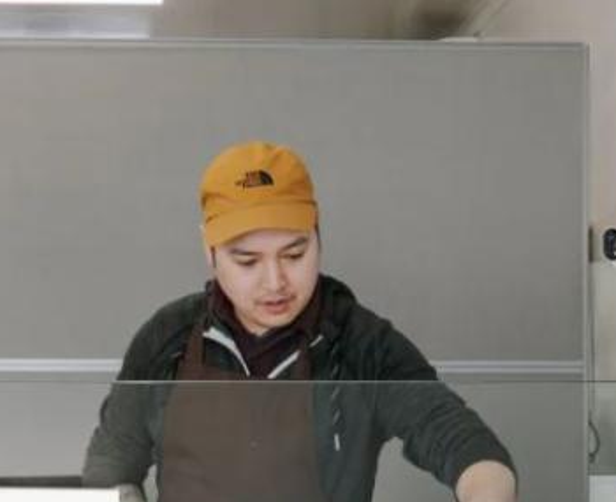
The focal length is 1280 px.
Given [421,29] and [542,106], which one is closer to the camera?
[542,106]

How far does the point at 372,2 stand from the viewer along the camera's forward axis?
6183mm

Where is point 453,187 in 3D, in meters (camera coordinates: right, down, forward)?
(0.35, -0.15, 3.09)

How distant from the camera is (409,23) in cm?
672

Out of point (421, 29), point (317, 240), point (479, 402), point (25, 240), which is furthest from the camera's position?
point (421, 29)

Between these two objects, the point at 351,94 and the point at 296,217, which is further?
the point at 351,94

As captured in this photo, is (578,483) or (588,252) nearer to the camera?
(578,483)

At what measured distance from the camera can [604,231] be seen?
11.2 ft

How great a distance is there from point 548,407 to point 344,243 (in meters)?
1.62

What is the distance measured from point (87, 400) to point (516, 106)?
1.92 m

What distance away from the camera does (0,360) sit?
2.99m

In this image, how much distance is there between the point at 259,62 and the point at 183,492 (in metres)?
1.84

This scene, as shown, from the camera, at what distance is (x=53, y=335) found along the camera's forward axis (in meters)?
3.00

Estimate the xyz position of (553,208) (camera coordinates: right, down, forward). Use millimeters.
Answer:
(586, -100, 3078)

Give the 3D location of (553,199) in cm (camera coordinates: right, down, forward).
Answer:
(59, -12, 308)

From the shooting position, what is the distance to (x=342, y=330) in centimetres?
173

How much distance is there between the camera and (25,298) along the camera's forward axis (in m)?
3.00

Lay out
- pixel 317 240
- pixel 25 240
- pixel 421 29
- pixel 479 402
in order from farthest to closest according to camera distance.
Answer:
1. pixel 421 29
2. pixel 25 240
3. pixel 317 240
4. pixel 479 402

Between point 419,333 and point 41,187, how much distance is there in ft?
3.19

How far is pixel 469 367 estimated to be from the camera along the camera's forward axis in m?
2.98

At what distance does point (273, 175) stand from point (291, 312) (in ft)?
0.62

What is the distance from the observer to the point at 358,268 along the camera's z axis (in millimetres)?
3066

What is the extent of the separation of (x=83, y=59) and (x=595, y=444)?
191cm
